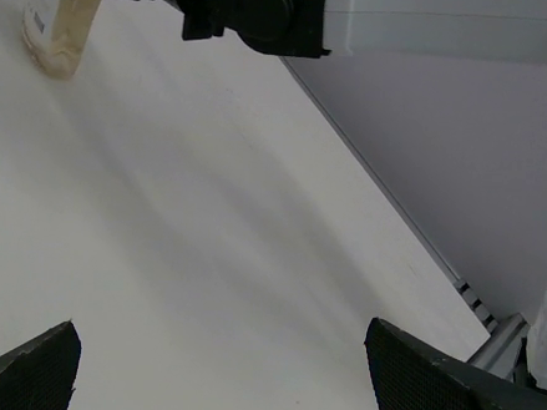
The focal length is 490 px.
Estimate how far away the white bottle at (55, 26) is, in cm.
46.0
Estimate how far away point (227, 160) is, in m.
0.588
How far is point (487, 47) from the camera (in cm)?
29.1
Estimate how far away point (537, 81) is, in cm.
67.1
